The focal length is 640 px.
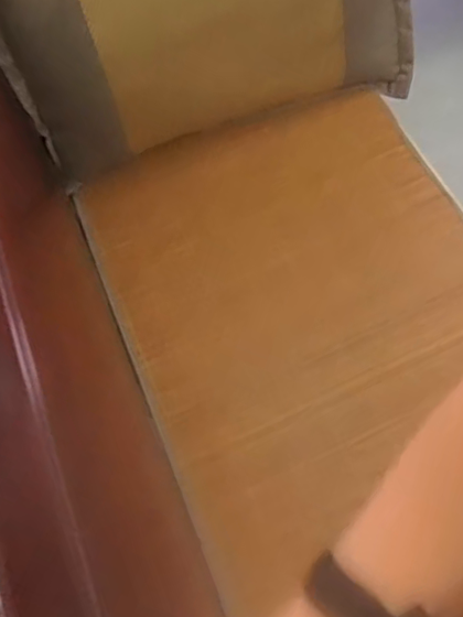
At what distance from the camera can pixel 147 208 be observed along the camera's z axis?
42.06 inches

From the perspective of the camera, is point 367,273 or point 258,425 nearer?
point 258,425

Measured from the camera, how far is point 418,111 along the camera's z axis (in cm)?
190.7

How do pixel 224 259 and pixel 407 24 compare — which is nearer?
pixel 224 259

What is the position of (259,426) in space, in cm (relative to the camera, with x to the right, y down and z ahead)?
(3.8, 15.8, 87.4)

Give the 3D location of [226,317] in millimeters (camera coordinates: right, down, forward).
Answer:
(-7, 14, 1012)

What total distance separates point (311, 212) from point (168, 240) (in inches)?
9.54

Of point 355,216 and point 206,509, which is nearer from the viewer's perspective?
point 206,509

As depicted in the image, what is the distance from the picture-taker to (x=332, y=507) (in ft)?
2.73

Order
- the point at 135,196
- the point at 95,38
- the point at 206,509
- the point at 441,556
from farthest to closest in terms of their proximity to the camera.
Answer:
the point at 135,196, the point at 95,38, the point at 206,509, the point at 441,556

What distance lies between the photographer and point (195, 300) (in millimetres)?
1019

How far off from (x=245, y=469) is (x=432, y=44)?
4.666 feet

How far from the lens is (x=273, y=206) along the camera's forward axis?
3.512 ft

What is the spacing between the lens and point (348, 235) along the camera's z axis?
105.3 centimetres

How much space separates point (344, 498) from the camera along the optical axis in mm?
837

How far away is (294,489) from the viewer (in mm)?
841

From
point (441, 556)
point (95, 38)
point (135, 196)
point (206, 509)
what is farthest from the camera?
point (135, 196)

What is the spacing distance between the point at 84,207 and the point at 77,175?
0.188 ft

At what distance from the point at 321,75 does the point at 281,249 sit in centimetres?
36.1

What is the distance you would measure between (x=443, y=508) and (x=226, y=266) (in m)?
0.75

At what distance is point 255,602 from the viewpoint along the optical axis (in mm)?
777

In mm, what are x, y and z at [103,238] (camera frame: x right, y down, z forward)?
(-213, -118, 1083)

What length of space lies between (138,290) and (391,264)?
1.339 ft
